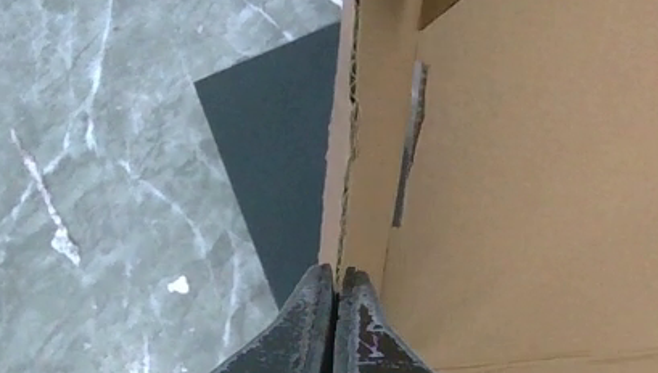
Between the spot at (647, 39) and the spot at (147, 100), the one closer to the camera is the spot at (647, 39).
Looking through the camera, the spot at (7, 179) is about 45.0 centimeters away.
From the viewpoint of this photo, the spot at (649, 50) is 26.6 centimeters away.
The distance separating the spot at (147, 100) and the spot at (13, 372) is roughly 18.1 centimeters.
